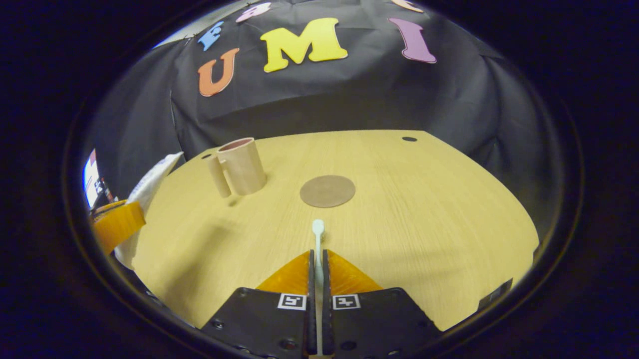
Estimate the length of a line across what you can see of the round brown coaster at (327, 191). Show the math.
Physical size ≈ 9.0 cm
Opposite edges: (300, 191), (354, 191)
Size in the image = 354 - 300 = 54 px
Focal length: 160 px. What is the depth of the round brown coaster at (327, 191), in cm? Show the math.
Distance from the camera = focal length * physical size / size in the image = 160 * 9.0 / 54 = 26.7 cm
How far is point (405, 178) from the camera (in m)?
0.264
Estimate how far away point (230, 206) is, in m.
0.250
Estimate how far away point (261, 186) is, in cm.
29.0
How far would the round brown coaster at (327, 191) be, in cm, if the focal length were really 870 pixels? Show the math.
Distance from the camera = focal length * physical size / size in the image = 870 * 9.0 / 54 = 145.0 cm
